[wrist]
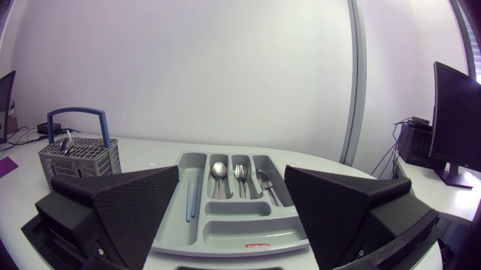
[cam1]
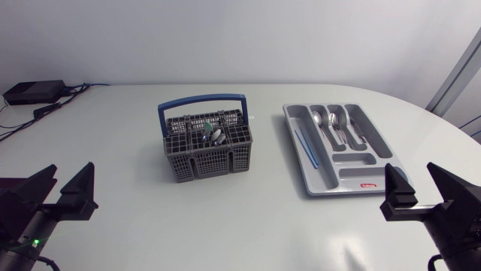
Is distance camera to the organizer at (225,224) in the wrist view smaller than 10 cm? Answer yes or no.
no
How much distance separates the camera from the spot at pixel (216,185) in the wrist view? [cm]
43.2 cm
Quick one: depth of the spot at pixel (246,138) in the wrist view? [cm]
82.2 cm
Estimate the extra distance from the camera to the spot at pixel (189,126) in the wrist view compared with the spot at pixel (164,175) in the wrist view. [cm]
71.8 cm
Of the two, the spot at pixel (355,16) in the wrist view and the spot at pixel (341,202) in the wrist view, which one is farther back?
the spot at pixel (355,16) in the wrist view
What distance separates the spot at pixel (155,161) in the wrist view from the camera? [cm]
56.3 cm
